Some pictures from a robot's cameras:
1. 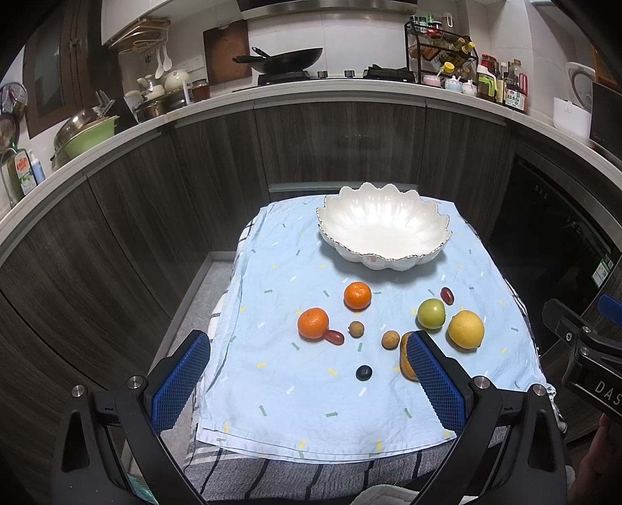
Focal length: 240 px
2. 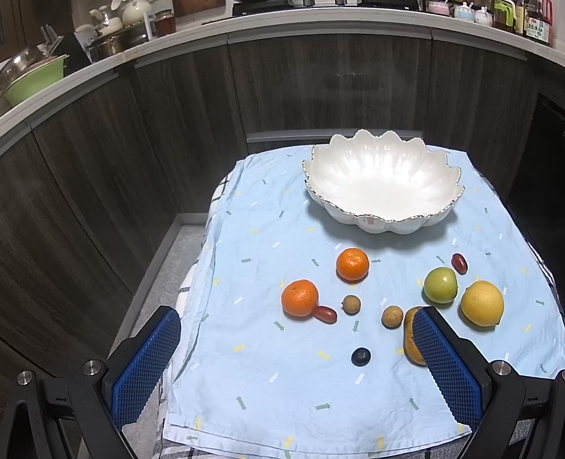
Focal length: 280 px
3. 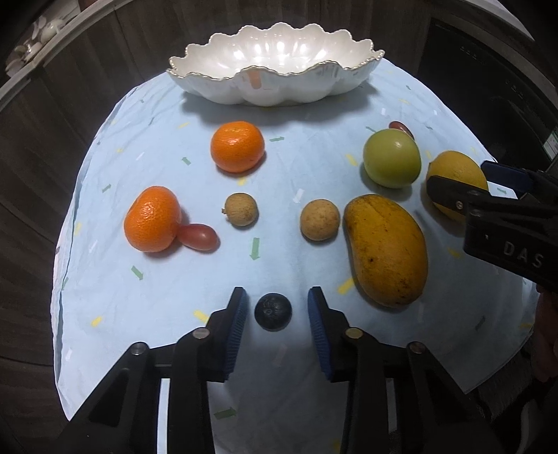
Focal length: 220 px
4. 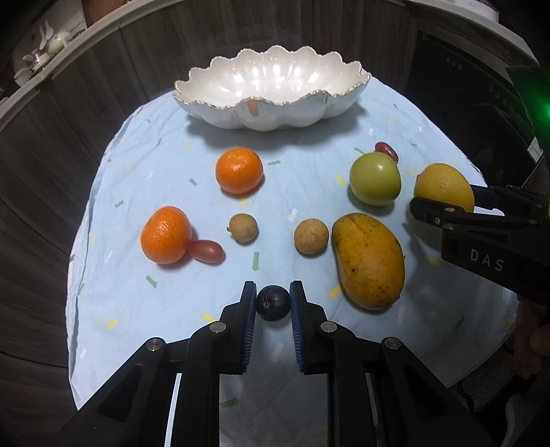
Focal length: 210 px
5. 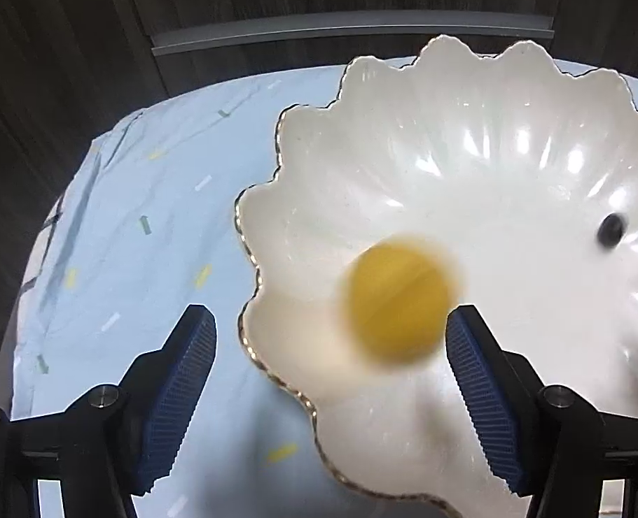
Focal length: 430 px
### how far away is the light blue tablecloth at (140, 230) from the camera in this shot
~26.7 centimeters.

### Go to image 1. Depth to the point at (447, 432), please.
~20.8 centimeters.

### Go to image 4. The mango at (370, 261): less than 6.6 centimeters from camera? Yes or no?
No.

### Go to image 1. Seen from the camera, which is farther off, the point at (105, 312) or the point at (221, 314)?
The point at (105, 312).

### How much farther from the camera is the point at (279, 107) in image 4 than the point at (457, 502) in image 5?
4.3 centimeters.

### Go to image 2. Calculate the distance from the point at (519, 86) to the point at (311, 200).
~80.6 centimeters.

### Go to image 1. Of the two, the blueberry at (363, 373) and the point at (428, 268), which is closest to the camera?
The blueberry at (363, 373).

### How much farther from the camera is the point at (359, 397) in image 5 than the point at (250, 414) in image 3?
9.6 centimeters.

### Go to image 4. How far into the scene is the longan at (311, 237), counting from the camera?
~14.6 centimeters.

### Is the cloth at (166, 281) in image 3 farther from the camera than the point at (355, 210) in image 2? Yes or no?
No.

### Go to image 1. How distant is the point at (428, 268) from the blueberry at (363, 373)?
~25.4 centimeters.

